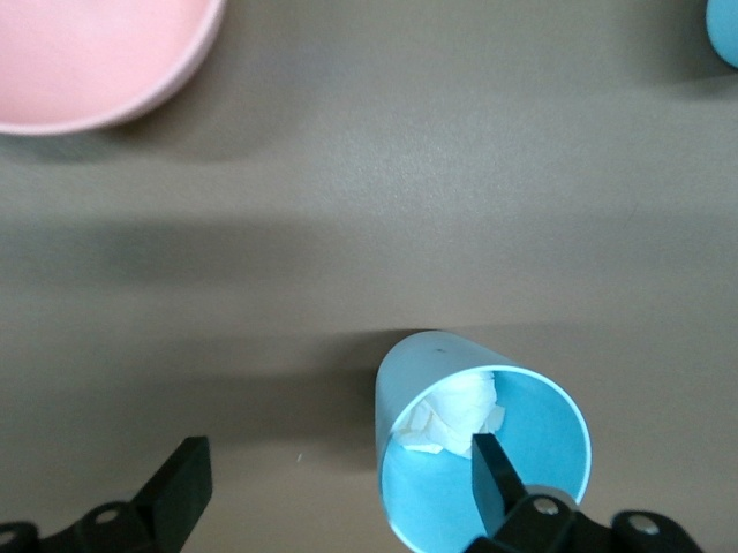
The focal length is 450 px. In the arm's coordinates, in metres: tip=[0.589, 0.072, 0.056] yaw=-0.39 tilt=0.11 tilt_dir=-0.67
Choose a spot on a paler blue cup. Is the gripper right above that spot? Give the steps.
Paler blue cup: at (429, 506)
Spot straight below the gripper: (336, 379)
Gap right in the image ≈ 0.035 m
Gap up in the image ≈ -0.037 m
Image right, in the arm's axes = (cos(yaw), sin(yaw)) = (cos(-0.39), sin(-0.39)) = (0.925, -0.380)
Image up, in the arm's axes = (-sin(yaw), cos(yaw)) = (0.380, 0.925)
Move = gap right × image right + gap up × image up = 0.035 × (0.925, -0.380) + (-0.037) × (0.380, 0.925) = (0.018, -0.048) m
Target = tip + move = (0.589, 0.072) + (0.018, -0.048) = (0.607, 0.024) m
Length of the move = √(0.018² + (-0.048)²) = 0.051 m
Lined up (within 0.02 m)? 0.051 ≥ 0.02, so no
